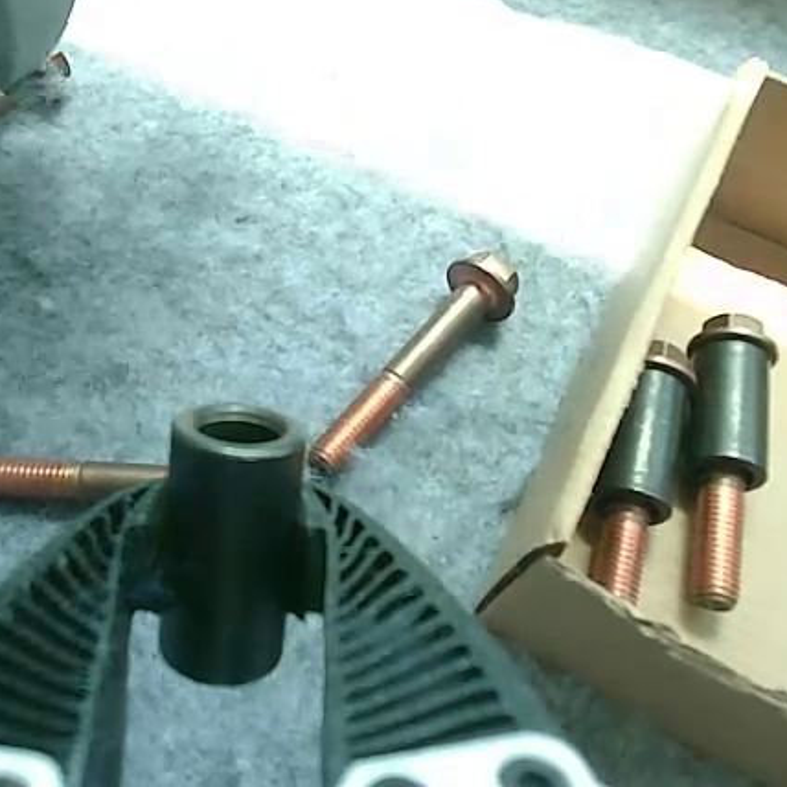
Q: The dark sleeve, length end to end? A rough figure will do.
A: 0.04 m
Q: Based on this photo, what's the distance between the loose bolt at (59, 477) and the dark sleeve at (236, 547)? A rough figure will do.
A: 0.09 m
Q: Planning a pinch grasp on the dark sleeve: how wide is it? A rough figure will do.
A: 0.02 m
Q: Say the depth of the dark sleeve. A rough figure will do.
A: 0.11 m
